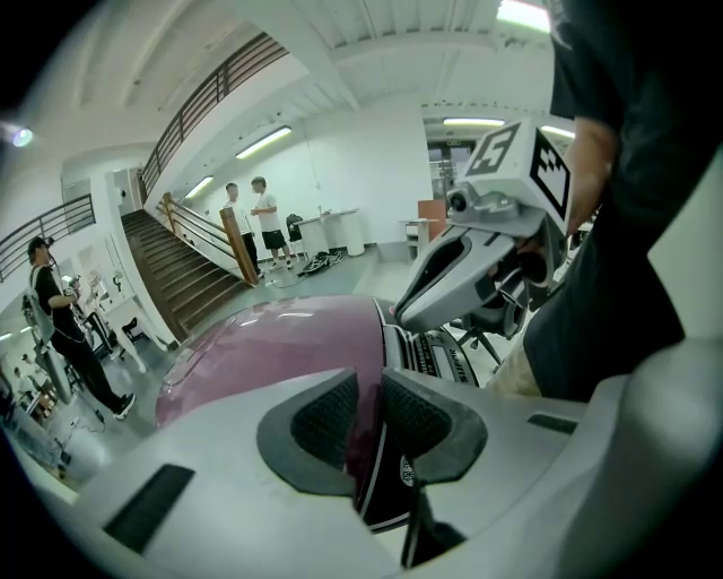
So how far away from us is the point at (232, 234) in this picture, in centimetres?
Depth: 208.0 centimetres.
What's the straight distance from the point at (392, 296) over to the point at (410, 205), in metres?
I'd say 1.673 metres.
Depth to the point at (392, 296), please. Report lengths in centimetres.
Depth: 205.7 centimetres.
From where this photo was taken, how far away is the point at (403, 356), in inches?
Around 5.0 inches.
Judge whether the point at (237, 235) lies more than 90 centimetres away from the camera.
yes
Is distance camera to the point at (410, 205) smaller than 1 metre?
no
